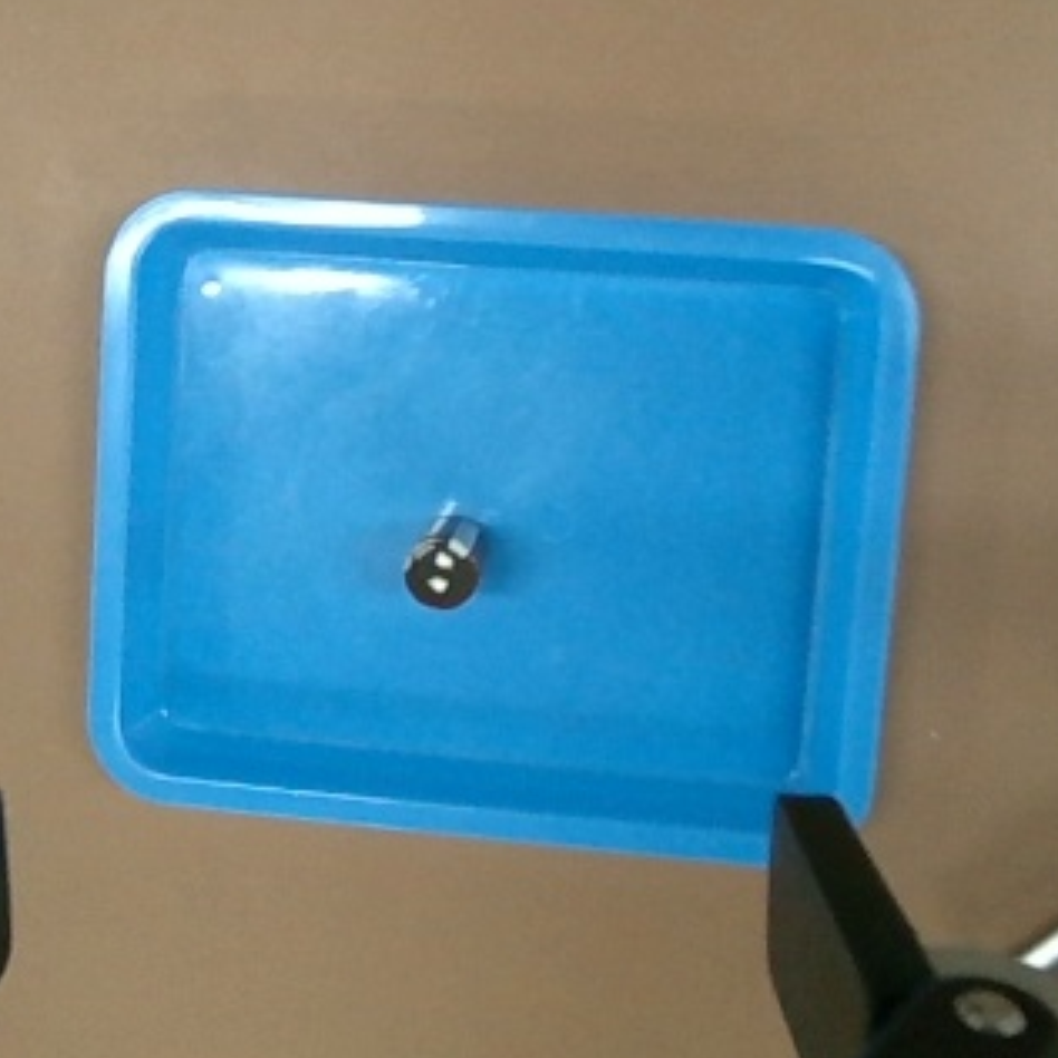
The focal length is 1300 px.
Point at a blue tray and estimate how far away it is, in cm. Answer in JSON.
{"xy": [195, 698], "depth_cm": 58.4}
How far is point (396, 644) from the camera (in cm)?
57.4
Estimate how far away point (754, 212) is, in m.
0.549
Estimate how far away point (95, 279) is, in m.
0.574
